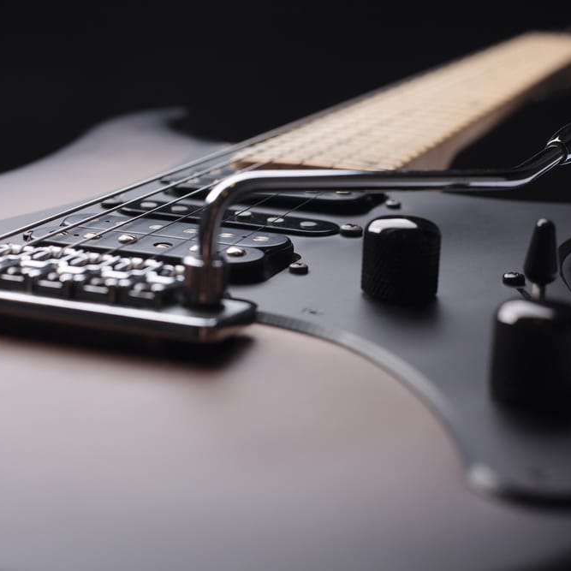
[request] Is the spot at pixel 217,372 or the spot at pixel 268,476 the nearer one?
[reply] The spot at pixel 268,476
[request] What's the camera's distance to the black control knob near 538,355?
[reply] ~22.8 cm
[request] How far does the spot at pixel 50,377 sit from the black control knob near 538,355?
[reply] ~8.4 cm
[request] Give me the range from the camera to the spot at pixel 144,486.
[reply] ~21.4 cm
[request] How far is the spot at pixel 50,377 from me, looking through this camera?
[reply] ~24.7 cm
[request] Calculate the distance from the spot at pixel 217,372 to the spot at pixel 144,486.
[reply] ~4.0 cm
